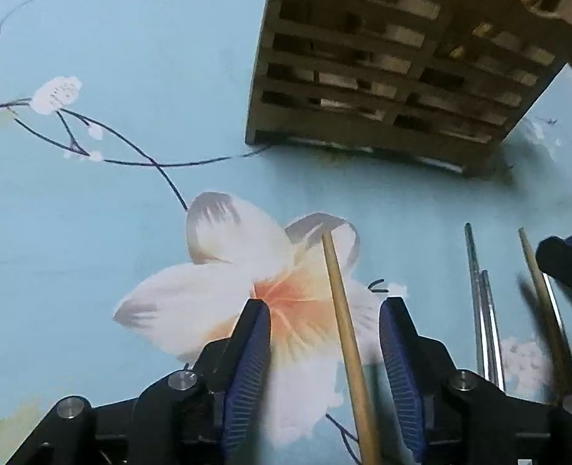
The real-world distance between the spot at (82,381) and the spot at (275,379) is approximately 73 mm.
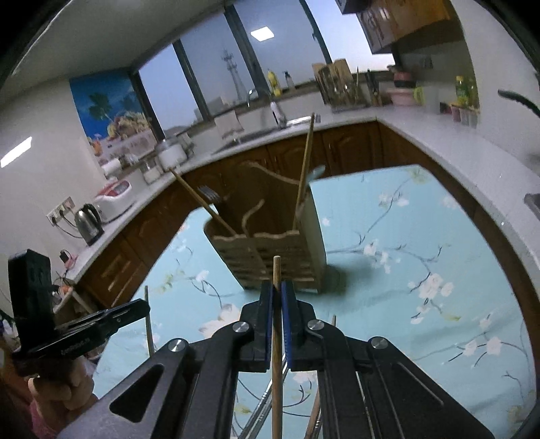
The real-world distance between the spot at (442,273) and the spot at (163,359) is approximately 335 mm.
